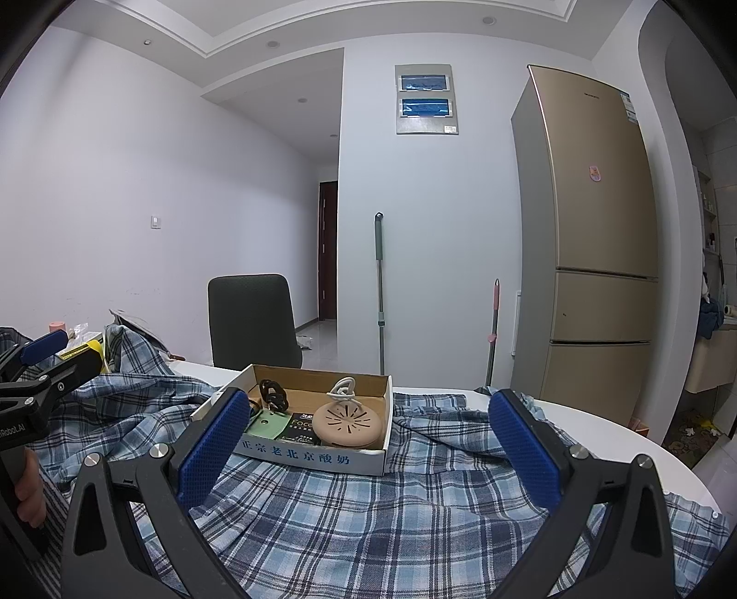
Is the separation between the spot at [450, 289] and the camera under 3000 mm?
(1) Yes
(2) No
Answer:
1
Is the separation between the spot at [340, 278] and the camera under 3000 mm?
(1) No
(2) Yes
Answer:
2
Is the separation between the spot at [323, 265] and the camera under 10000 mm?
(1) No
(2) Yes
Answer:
2
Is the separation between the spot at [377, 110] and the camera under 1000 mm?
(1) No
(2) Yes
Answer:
1
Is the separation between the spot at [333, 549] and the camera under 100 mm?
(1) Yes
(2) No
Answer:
2
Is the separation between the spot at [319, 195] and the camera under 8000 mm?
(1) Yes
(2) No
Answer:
1
